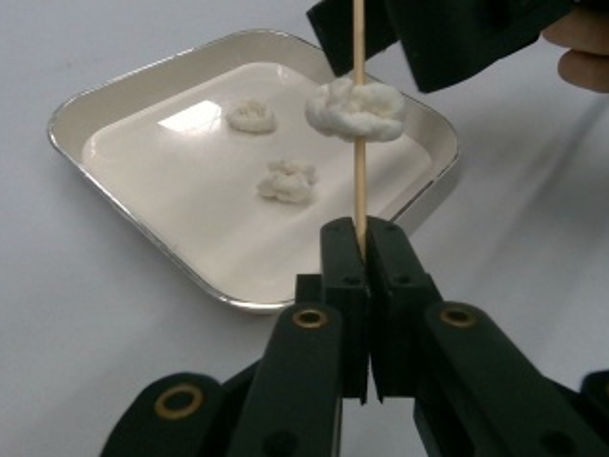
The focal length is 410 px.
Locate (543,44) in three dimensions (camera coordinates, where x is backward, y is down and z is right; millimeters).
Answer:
(-321, -146, 190)

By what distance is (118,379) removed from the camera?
13.5cm

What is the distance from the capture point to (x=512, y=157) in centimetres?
22.7

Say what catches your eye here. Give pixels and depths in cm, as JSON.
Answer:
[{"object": "tray", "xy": [139, 80], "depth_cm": 21.2}]

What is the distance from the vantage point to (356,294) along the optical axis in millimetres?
75

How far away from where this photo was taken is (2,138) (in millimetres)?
200

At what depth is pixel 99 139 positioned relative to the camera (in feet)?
0.663

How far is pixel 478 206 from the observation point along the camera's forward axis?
0.656ft

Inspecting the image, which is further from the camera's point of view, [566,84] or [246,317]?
[566,84]

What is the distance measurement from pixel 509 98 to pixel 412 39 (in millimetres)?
210

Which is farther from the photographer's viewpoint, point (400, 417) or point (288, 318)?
point (400, 417)

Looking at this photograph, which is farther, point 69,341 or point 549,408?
point 69,341

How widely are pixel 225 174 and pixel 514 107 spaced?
0.624ft

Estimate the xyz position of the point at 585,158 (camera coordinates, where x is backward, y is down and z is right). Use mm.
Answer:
(-231, -40, 161)

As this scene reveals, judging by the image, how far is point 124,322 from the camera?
147 millimetres

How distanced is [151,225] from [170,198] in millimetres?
16

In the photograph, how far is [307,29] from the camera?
0.980 feet

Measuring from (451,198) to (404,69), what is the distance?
0.391 ft
